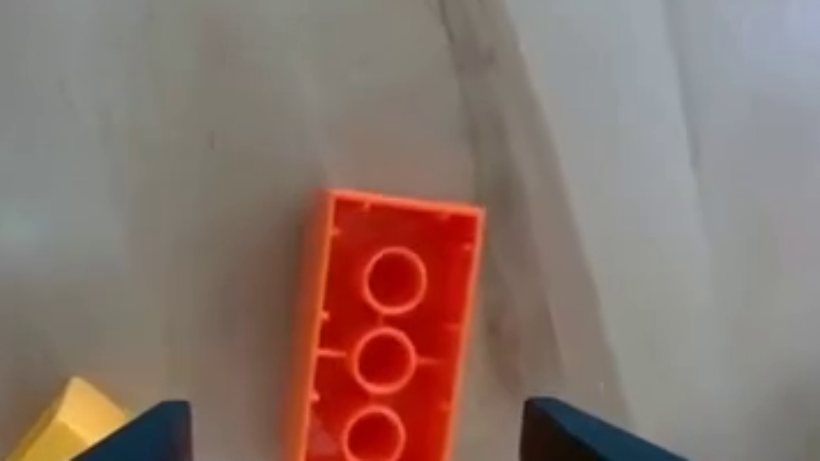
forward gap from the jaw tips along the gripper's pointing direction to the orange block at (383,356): 1.7 inches
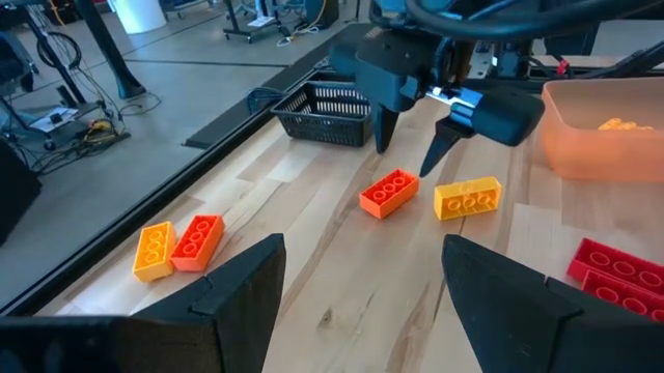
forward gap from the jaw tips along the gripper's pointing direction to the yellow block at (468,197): 8.8 inches
